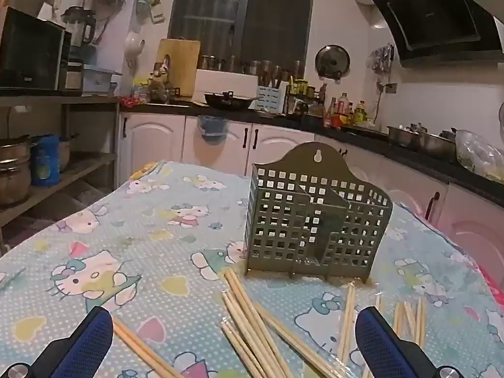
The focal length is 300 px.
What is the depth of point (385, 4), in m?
1.24
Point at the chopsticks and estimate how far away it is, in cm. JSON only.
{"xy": [270, 357], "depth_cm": 22.6}
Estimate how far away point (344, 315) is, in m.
0.30
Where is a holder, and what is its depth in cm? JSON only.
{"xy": [314, 222], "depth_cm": 35.0}
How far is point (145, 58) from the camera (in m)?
1.98
